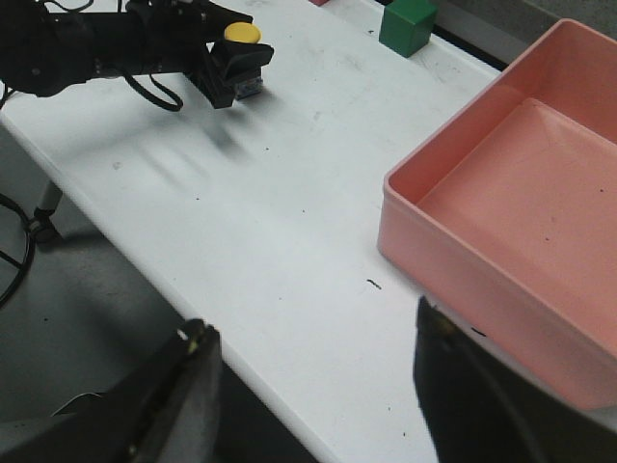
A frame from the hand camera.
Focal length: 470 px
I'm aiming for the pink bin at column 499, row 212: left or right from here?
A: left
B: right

B

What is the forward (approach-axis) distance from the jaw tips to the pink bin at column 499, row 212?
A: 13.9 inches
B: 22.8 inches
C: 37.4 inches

A

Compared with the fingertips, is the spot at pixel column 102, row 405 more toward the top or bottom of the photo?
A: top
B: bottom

B

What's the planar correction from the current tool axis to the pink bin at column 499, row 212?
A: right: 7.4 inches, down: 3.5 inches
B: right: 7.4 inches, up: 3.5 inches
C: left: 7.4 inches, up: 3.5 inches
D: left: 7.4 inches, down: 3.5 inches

A

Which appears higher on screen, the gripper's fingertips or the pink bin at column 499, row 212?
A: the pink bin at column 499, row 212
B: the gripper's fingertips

A

